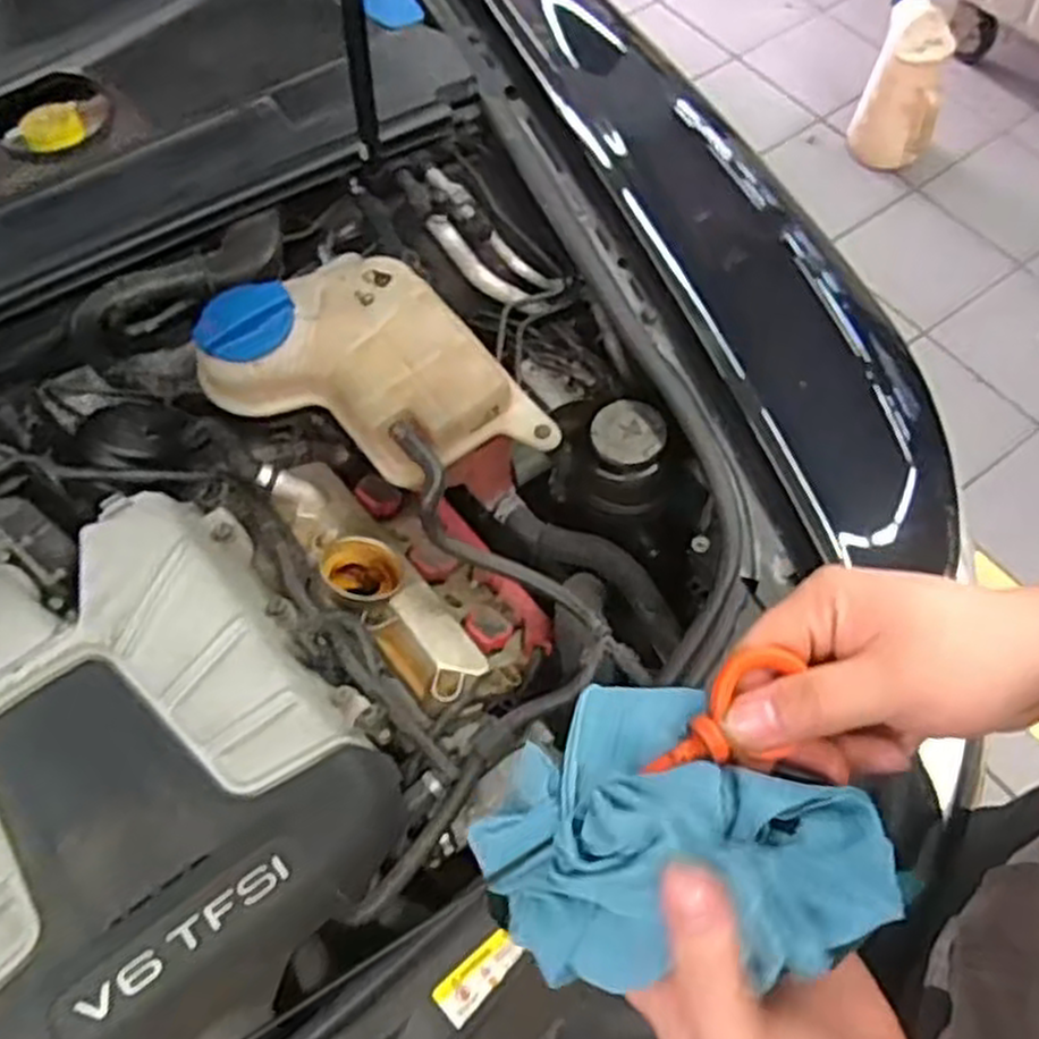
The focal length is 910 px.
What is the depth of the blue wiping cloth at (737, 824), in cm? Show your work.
Edges: (467, 840), (891, 840)
Real size ~ 14.0 cm
Size in the image = 891 - 467 = 424 px
Distance from the camera = focal length * real size / size in the image = 910 * 14.0 / 424 = 30.0 cm
